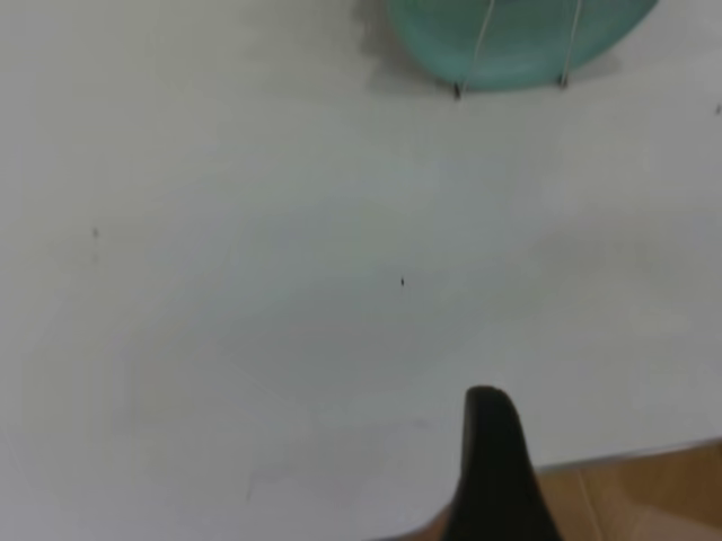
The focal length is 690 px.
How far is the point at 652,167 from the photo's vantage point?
0.54 metres

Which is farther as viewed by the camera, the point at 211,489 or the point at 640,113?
the point at 640,113

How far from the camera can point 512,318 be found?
1.519 feet

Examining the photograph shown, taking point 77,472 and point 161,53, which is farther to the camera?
point 161,53

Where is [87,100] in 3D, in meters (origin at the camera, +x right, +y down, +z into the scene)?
(-0.217, -0.138, 0.538)

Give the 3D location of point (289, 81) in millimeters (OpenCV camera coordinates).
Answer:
(-64, -159, 559)

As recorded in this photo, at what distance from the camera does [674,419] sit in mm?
432

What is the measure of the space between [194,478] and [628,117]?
0.43m

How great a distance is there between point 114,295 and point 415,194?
222mm

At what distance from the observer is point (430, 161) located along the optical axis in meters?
0.53

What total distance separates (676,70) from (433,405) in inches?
14.53

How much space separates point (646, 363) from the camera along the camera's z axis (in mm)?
450

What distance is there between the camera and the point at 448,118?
0.55m

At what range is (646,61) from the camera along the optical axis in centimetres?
58.9

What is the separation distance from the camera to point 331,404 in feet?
1.40

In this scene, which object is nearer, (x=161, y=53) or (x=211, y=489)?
(x=211, y=489)

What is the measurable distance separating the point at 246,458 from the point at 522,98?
35.7 centimetres

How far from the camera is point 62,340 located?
1.446 feet

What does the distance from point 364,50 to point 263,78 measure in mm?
89

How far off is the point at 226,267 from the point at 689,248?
1.078ft

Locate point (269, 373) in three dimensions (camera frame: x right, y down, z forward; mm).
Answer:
(-63, 60, 435)
